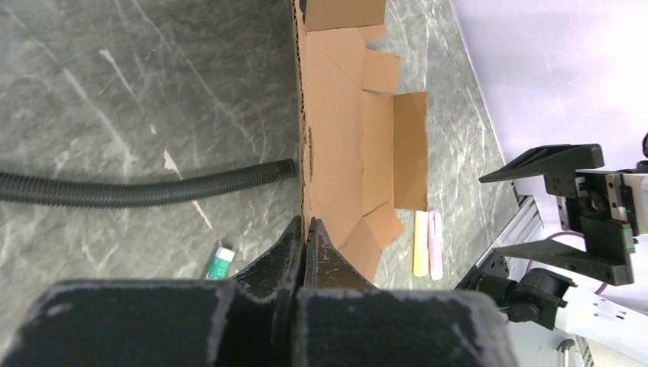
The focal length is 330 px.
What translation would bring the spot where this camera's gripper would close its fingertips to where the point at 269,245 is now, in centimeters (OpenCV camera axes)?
(-6.1, 5.7, 26.3)

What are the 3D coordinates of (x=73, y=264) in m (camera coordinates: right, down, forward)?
(-0.233, 0.073, 0.304)

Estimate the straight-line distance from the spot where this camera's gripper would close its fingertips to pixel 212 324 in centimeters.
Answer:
11.7

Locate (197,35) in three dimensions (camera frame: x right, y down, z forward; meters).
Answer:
(-0.144, -0.172, 0.375)

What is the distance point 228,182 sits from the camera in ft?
1.202

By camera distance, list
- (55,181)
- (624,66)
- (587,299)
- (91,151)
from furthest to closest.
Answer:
(624,66)
(587,299)
(91,151)
(55,181)

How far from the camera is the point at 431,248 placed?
563mm

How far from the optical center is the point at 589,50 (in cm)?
56.5

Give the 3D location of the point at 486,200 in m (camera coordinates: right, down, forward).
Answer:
(0.335, 0.031, 0.675)

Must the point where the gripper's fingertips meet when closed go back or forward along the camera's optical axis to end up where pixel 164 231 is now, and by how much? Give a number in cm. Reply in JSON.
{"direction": "forward", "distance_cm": 19.9}

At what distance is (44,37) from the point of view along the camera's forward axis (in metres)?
0.300

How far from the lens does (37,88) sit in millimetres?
296

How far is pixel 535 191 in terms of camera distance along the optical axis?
2.525 feet

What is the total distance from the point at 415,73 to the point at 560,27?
0.274m

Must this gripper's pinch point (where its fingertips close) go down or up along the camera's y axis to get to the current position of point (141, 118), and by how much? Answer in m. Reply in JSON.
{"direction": "up", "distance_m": 0.088}

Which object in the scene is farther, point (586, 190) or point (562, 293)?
point (562, 293)

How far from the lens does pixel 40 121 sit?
0.970 ft

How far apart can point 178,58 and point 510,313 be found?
62.7 cm

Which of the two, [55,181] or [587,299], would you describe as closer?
[55,181]

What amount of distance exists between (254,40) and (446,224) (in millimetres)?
443

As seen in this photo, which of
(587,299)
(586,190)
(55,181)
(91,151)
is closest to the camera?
(55,181)

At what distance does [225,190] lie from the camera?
36.8cm

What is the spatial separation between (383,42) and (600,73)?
38.8 centimetres

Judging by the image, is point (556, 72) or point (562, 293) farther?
point (556, 72)

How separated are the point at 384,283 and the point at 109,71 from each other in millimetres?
448

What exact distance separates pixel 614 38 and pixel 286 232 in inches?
27.21

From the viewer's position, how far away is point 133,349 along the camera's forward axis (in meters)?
0.030
